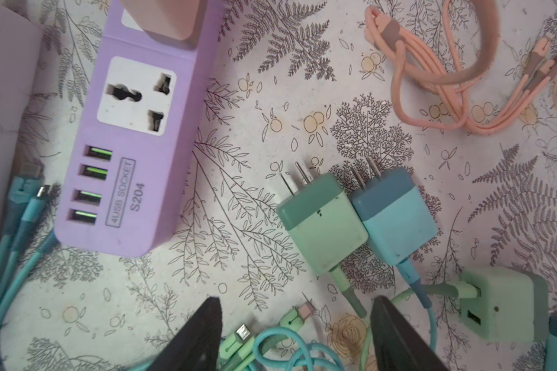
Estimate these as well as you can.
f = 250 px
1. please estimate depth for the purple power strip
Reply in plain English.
That's 0.130 m.
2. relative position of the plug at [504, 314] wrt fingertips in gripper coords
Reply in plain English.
The fingertips need to go 0.139 m right, 0.065 m down and 0.044 m forward.
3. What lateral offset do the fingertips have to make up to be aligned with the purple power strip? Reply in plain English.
0.089 m left.
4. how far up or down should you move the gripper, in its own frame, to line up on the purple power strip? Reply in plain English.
The purple power strip is 0.013 m up.
